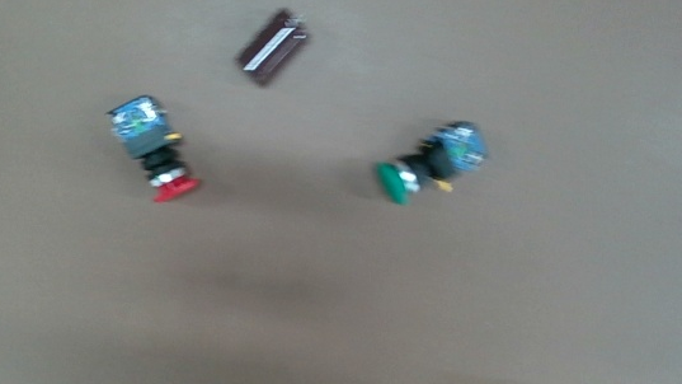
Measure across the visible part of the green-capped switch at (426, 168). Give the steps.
Physical size ≈ 8.3 cm
Opposite edges: (385, 192), (481, 138)
Size in pixels = √((481 − 385)² + (192 − 138)²) = 110 px
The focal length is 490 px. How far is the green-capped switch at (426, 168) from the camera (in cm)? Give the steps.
Distance = focal length × physical size ÷ size in pixels = 490 × 8.3 ÷ 110 = 37.0 cm
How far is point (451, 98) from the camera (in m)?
0.392
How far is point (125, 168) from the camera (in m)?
0.408
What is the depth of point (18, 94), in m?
0.389
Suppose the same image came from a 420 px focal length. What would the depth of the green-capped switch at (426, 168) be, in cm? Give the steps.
Distance = focal length × physical size ÷ size in pixels = 420 × 8.3 ÷ 110 = 31.7 cm
